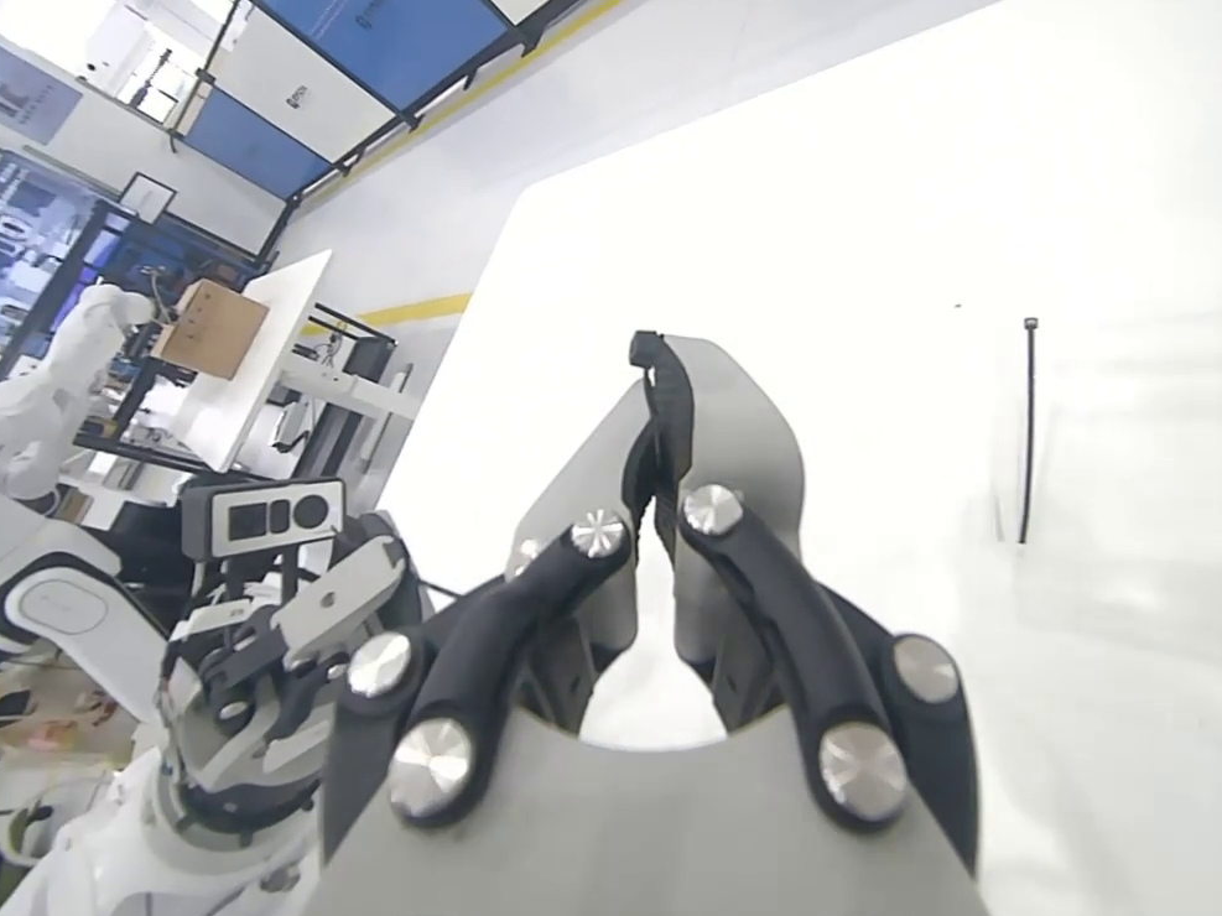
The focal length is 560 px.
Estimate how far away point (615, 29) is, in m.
2.267
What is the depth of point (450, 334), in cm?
218.8
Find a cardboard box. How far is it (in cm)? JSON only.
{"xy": [216, 327], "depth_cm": 149.5}
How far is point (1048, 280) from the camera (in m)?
0.273
